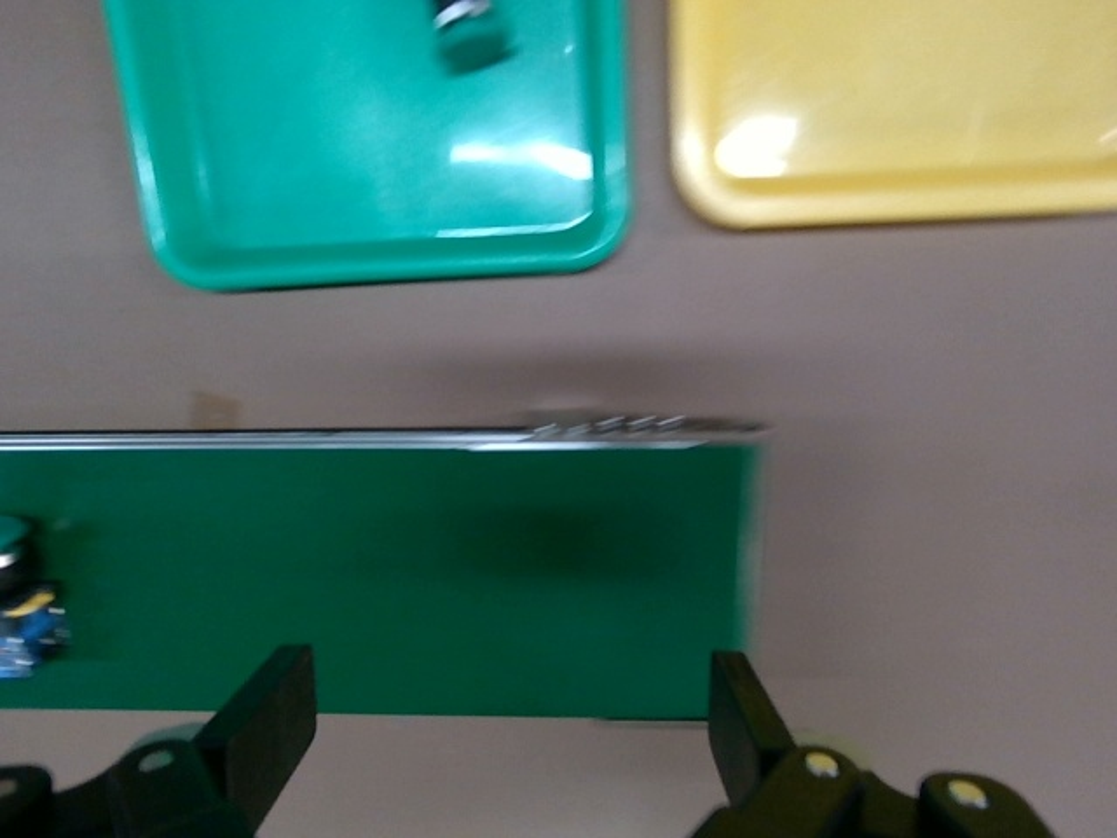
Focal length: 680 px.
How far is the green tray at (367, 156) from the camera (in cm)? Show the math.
True size ≈ 25.3 cm
Opposite edges: (131, 145), (627, 145)
Apparent size = 627 - 131 = 496 px
Depth = focal length · true size / apparent size = 680 · 25.3 / 496 = 34.7 cm
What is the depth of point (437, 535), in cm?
33.5
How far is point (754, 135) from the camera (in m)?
0.348
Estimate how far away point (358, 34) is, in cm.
34.6
